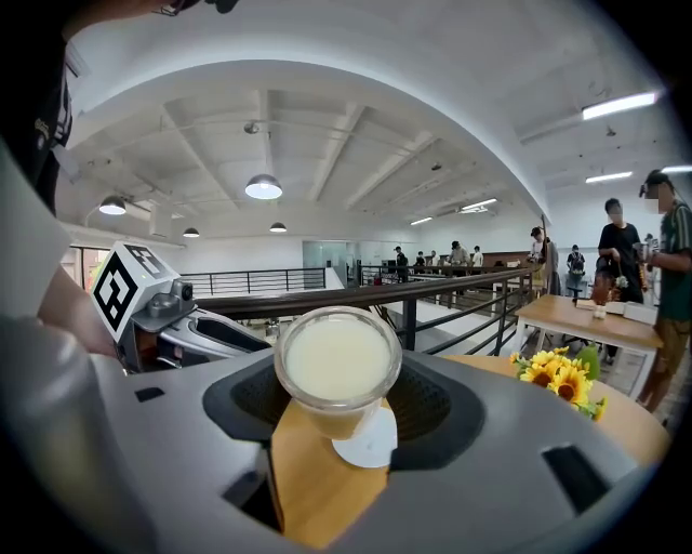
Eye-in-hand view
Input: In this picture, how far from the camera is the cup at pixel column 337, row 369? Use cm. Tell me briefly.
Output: Looking through the camera, the cup at pixel column 337, row 369 is about 6.4 centimetres away.
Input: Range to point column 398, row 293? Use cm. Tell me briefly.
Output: Point column 398, row 293 sits 71.0 centimetres from the camera.
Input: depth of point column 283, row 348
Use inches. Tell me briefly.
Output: The range from the camera to point column 283, row 348 is 2.6 inches.
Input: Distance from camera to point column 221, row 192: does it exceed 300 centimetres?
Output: Yes.
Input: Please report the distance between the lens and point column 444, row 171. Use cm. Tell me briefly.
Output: Seen from the camera, point column 444, row 171 lies at a depth of 324.1 centimetres.
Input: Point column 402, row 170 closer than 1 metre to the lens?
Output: No.
